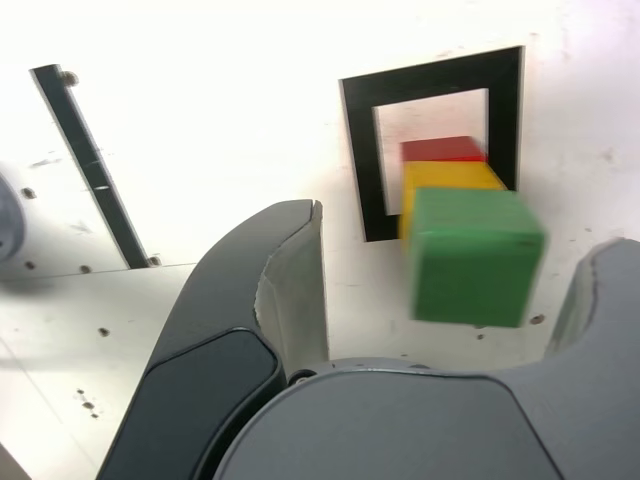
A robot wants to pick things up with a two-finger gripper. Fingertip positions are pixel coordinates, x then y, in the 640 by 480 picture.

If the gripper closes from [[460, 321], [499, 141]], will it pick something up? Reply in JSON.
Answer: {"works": true}

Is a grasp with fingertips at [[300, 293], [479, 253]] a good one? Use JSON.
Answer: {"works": false, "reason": "finger_hits_object"}

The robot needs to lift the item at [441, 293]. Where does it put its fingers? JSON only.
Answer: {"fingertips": [[361, 260], [566, 219]]}

